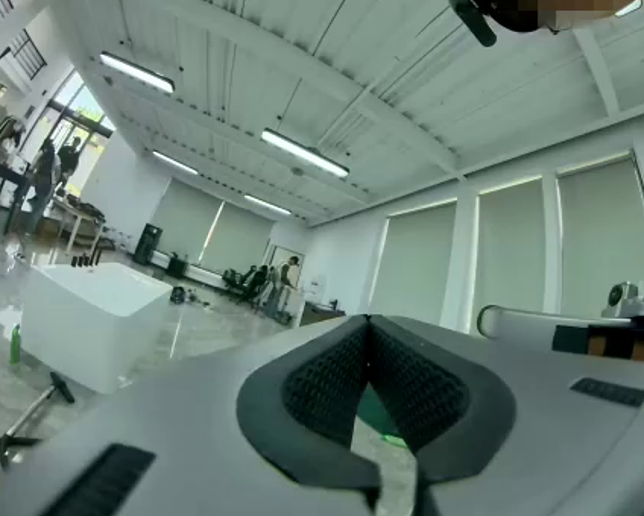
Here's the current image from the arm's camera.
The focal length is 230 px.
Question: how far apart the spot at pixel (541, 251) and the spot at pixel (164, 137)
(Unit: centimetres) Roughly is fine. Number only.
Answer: 663

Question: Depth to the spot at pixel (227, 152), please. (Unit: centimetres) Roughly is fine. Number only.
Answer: 414

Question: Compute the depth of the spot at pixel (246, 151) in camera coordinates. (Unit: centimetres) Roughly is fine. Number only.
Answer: 385

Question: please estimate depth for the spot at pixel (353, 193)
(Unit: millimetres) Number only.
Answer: 3873

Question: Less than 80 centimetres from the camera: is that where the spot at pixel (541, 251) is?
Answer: no

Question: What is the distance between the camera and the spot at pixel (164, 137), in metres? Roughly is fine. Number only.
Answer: 4.28

